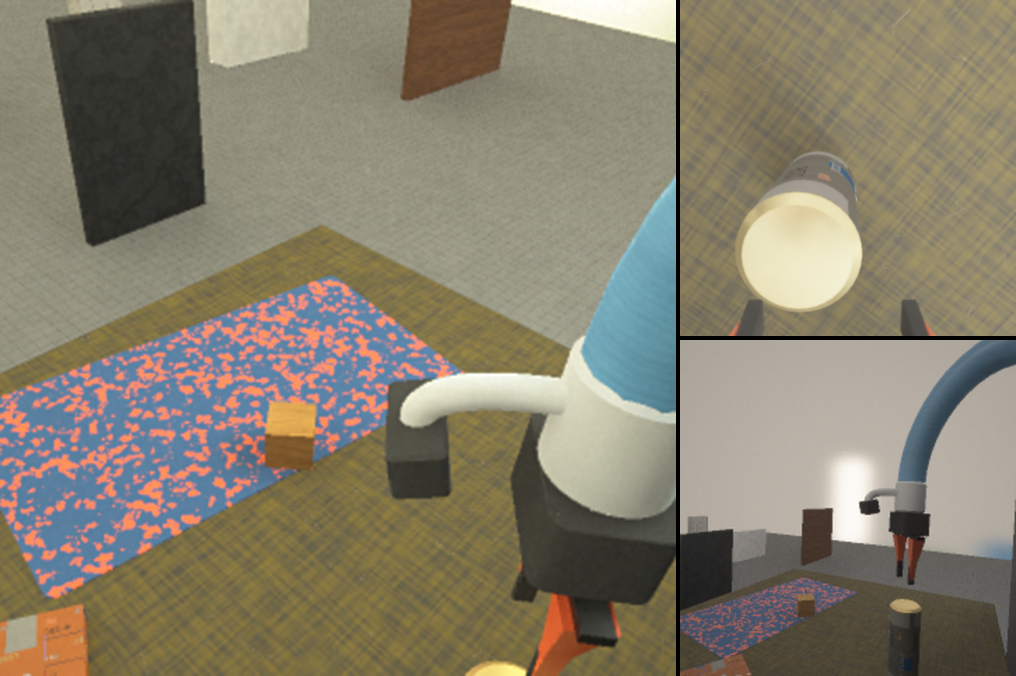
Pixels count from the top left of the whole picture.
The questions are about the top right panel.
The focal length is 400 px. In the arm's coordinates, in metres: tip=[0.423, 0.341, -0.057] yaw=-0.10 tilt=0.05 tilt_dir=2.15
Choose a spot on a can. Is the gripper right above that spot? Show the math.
Can: at (803, 236)
Where the gripper would land: (835, 266)
Error right in the image ≈ -0.013 m
Error up in the image ≈ 0.013 m
Image right, in the arm's axes = (cos(yaw), sin(yaw)) = (cos(-0.10), sin(-0.10)) = (0.995, -0.100)
Image up, in the arm's axes = (-sin(yaw), cos(yaw)) = (0.100, 0.995)
Move = error right × image right + error up × image up = -0.013 × (0.995, -0.100) + 0.013 × (0.100, 0.995) = (-0.012, 0.014) m
Goal = tip + move = (0.423, 0.341) + (-0.012, 0.014) = (0.411, 0.355) m
Distance to move = √((-0.012)² + 0.014²) = 0.018 m
Lined up (within 0.02 m)? 0.018 < 0.02, so yes
